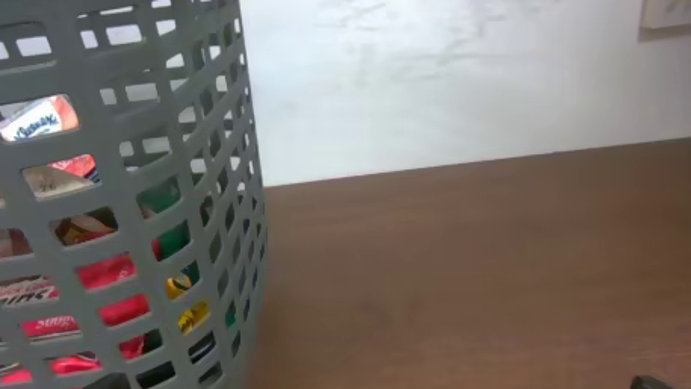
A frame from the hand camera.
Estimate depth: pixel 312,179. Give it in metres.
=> 0.643 metres
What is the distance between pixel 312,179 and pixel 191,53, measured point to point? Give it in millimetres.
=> 409 millimetres
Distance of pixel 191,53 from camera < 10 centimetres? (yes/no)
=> no
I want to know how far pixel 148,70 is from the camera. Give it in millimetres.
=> 203 millimetres
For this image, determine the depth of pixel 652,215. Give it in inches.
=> 17.8 inches
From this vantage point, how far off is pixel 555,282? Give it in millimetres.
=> 385 millimetres
